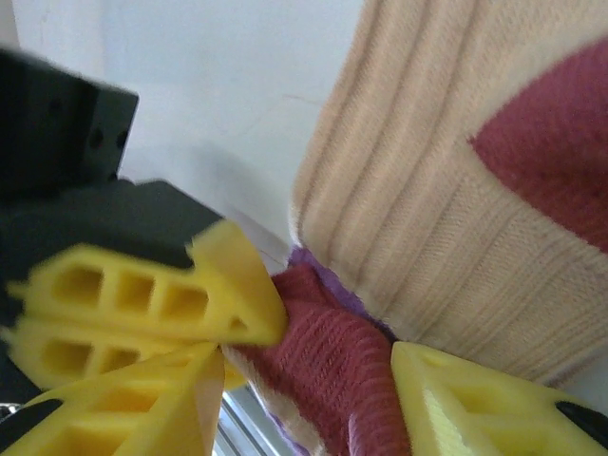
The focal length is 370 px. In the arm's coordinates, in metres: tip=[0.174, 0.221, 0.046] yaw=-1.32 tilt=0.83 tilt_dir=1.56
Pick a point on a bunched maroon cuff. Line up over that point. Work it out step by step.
Bunched maroon cuff: at (332, 361)
Where the gripper would land: (316, 356)
Offset right in the image ≈ 0.003 m
Offset up in the image ≈ -0.001 m
Image right, in the arm's axes = (cos(yaw), sin(yaw)) = (cos(-1.32), sin(-1.32)) = (0.248, -0.969)
Image up, in the arm's axes = (-sin(yaw), cos(yaw)) = (0.969, 0.248)
Move = offset right × image right + offset up × image up = 0.003 × (0.248, -0.969) + (-0.001) × (0.969, 0.248) = (0.000, -0.003) m
Target = tip + move = (0.174, 0.221) + (0.000, -0.003) = (0.174, 0.218) m
Distance to move = √(0.000² + (-0.003)²) = 0.003 m
Lined up before moving (within 0.02 m)? 0.003 < 0.02, so yes
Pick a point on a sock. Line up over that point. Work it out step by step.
Sock: at (456, 190)
Where the gripper would land: (316, 356)
Offset right in the image ≈ 0.017 m
Offset up in the image ≈ 0.042 m
Image right, in the arm's axes = (cos(yaw), sin(yaw)) = (cos(-1.32), sin(-1.32)) = (0.248, -0.969)
Image up, in the arm's axes = (-sin(yaw), cos(yaw)) = (0.969, 0.248)
Move = offset right × image right + offset up × image up = 0.017 × (0.248, -0.969) + 0.042 × (0.969, 0.248) = (0.045, -0.006) m
Target = tip + move = (0.174, 0.221) + (0.045, -0.006) = (0.219, 0.215) m
Distance to move = √(0.045² + (-0.006)²) = 0.045 m
Lined up before moving (within 0.02 m)? 0.045 ≥ 0.02, so no
